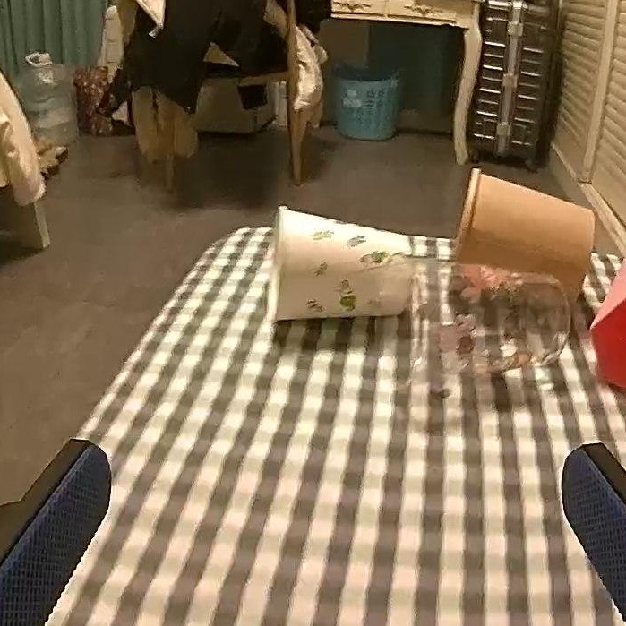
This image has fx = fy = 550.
[request] Which horizontal direction in the camera image points from the brown paper cup near [526, 233] toward the white paper cup near [338, 277]: right or left?
[reply] left
[request] After spinning the image half a turn, is the brown paper cup near [526, 233] on the left-hand side?
[reply] yes
